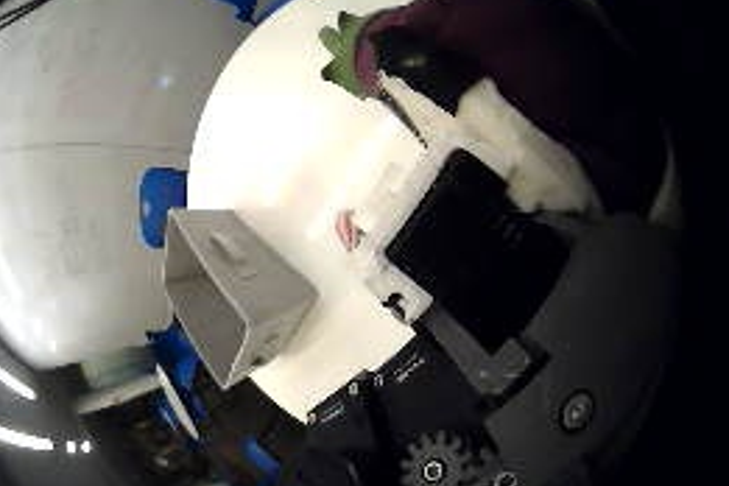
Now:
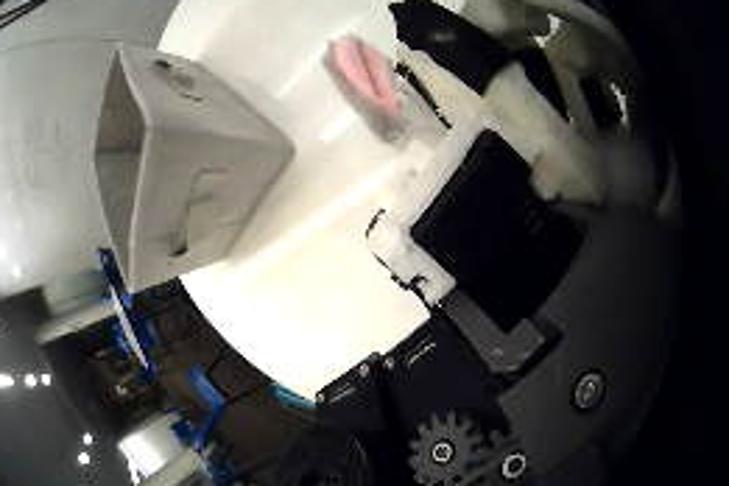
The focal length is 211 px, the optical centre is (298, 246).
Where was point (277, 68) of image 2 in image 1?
[296, 233]
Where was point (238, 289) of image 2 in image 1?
[292, 373]
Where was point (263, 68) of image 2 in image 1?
[286, 231]
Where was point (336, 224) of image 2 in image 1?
[350, 334]
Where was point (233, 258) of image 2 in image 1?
[285, 353]
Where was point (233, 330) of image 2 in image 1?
[288, 402]
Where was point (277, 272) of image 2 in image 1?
[318, 362]
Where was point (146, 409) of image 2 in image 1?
[191, 478]
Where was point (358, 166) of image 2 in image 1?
[357, 302]
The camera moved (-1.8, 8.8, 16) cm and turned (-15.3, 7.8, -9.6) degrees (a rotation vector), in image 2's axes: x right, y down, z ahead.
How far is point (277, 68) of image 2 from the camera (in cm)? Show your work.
In image 1: (296, 233)
Lens distortion: too large to triangulate
Depth ≈ 20.9 cm
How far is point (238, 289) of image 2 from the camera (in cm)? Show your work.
In image 1: (292, 373)
Lens distortion: too large to triangulate
Depth ≈ 34.4 cm
